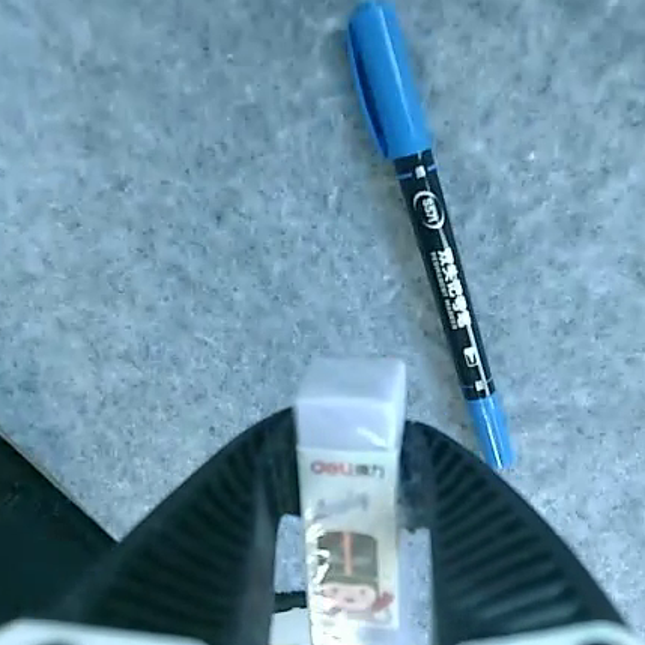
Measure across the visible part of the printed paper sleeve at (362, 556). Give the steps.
Real size ≈ 1.6 cm
Edge pixels: (306, 559), (398, 555)
Apparent size = sqrt((398 - 306)^2 + (559 - 555)^2) = 92 px
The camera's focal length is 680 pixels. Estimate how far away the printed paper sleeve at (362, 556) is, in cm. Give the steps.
Distance from the camera = focal length * real size / apparent size = 680 * 1.6 / 92 = 11.8 cm
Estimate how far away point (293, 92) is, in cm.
19.0
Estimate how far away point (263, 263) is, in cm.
20.3
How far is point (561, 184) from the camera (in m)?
0.196
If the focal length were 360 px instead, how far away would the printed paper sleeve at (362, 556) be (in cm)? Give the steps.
Distance from the camera = focal length * real size / apparent size = 360 * 1.6 / 92 = 6.3 cm
